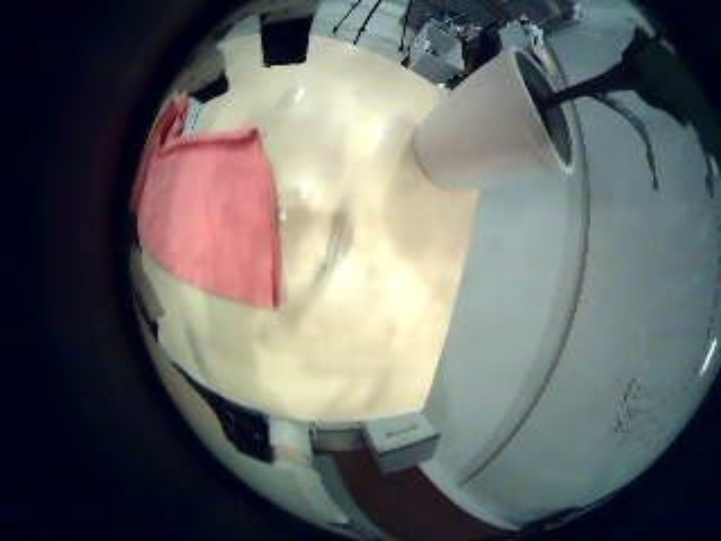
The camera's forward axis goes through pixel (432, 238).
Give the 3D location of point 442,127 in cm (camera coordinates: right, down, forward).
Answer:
(1.4, -15.2, 20.5)

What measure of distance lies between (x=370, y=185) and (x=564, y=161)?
0.958 ft

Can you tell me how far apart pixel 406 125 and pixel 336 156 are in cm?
13.9

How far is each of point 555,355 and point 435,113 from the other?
804mm

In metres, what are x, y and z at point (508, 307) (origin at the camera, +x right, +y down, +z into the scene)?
(0.327, 0.301, 0.663)

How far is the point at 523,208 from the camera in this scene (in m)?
0.70

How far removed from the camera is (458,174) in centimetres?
24.2

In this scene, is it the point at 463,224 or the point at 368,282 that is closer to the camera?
the point at 368,282

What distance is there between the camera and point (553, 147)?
133 millimetres

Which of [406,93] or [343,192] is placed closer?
[343,192]

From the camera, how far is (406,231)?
0.929ft

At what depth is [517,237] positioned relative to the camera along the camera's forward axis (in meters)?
0.71

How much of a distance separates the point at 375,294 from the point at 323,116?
297mm

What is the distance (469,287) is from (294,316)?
785 millimetres

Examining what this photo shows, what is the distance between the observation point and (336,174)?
0.22 m

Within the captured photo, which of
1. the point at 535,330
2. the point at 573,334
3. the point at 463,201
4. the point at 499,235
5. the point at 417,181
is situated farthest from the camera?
the point at 499,235

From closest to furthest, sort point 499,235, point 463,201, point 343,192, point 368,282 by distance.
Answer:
point 343,192
point 368,282
point 463,201
point 499,235

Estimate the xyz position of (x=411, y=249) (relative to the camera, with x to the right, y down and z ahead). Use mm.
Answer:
(-37, 19, 290)

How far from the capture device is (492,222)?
0.83 m

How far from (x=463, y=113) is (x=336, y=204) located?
208mm

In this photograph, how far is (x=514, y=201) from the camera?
0.75 meters

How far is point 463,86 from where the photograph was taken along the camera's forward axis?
171 mm

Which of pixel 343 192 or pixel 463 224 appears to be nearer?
pixel 343 192
